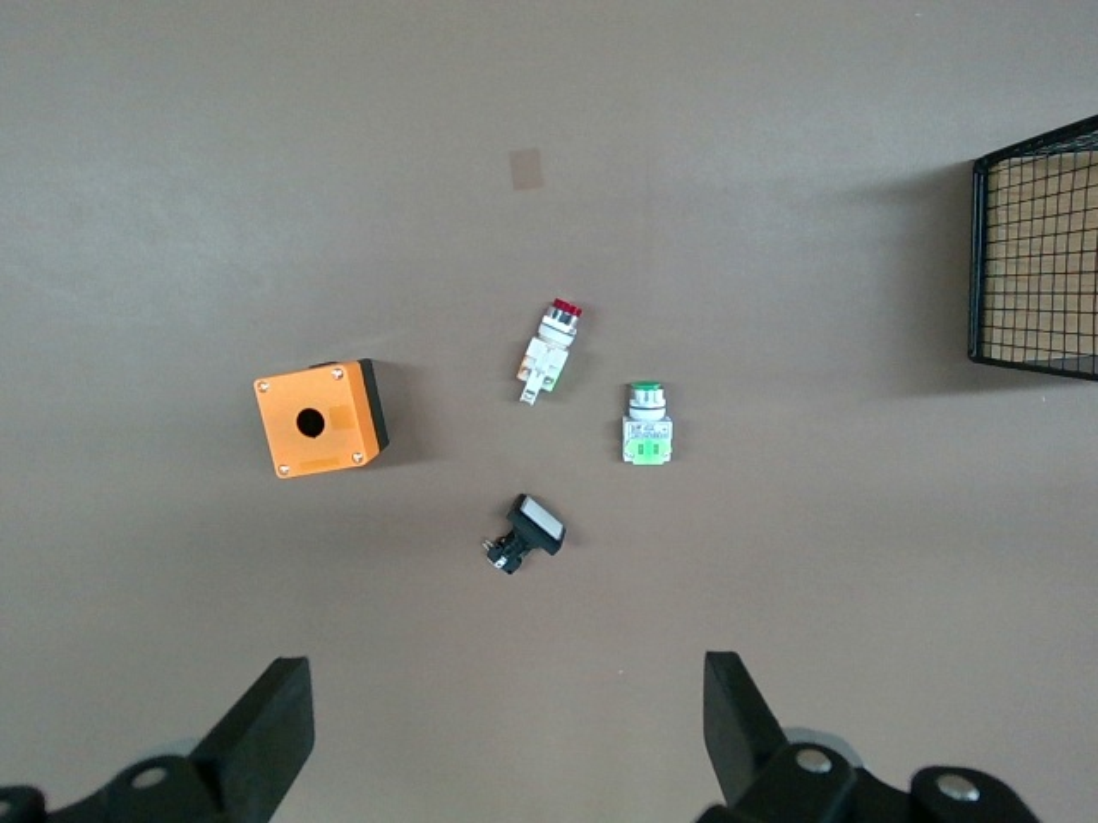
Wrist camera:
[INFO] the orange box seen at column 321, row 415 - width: 84 mm
